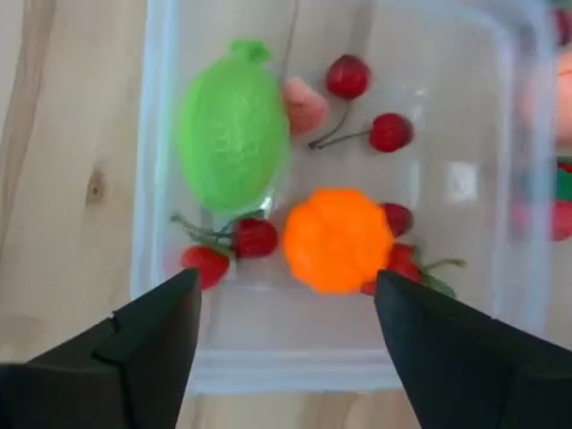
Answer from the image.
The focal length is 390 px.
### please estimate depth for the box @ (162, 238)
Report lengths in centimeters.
About 13.9 centimeters.

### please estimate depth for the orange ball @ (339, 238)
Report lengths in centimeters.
About 17.8 centimeters.

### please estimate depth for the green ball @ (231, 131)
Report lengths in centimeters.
About 15.4 centimeters.

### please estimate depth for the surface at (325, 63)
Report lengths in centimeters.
About 22.1 centimeters.

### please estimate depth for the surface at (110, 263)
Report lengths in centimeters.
About 18.8 centimeters.

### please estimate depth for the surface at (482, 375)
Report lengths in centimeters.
About 6.7 centimeters.

